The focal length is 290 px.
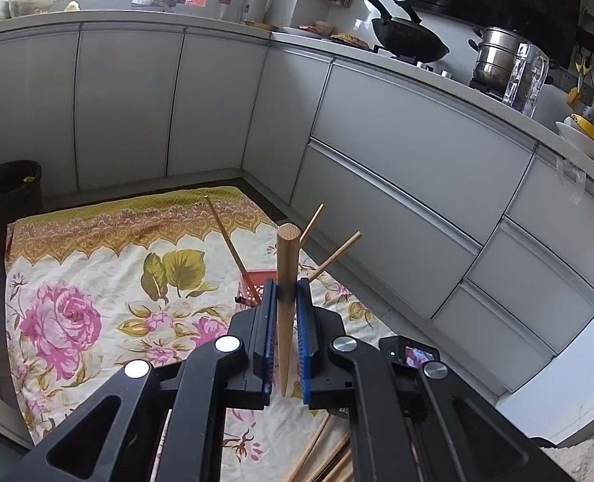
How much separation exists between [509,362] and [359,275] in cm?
65.7

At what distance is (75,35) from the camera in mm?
549

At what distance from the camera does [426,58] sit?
88.7 cm

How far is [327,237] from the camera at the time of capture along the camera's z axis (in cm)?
114.7

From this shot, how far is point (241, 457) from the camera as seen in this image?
0.927 ft

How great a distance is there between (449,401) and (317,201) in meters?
1.086

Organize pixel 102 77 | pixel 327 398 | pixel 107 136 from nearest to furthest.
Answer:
1. pixel 327 398
2. pixel 102 77
3. pixel 107 136

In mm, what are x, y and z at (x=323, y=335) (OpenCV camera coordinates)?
(9, 30, 90)

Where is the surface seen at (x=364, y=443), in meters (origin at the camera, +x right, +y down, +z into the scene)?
(0.015, 0.044, 0.051)

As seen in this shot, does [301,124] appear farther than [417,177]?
Yes

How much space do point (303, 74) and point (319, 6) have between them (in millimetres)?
762

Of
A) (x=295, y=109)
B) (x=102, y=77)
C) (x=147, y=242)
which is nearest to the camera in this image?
(x=147, y=242)

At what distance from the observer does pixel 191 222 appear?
0.614m

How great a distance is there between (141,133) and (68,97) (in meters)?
0.345

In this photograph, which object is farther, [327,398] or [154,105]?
[154,105]

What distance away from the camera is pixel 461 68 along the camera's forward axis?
39.01 inches

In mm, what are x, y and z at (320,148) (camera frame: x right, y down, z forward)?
(89, -339, 1038)

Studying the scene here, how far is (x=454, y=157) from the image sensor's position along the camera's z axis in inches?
27.56

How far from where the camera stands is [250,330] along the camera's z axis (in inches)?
3.57

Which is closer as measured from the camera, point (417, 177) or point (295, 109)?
point (417, 177)

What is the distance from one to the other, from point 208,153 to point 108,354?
1.094 m

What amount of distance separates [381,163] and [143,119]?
0.883 meters

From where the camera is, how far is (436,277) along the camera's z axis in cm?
83.2
